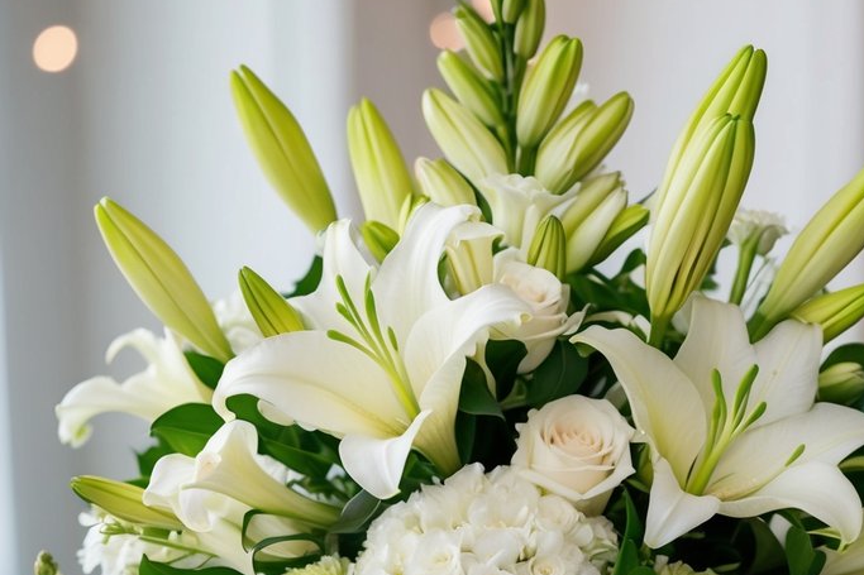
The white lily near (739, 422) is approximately 14.5 cm in width.
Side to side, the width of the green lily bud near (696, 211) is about 3.5 cm.
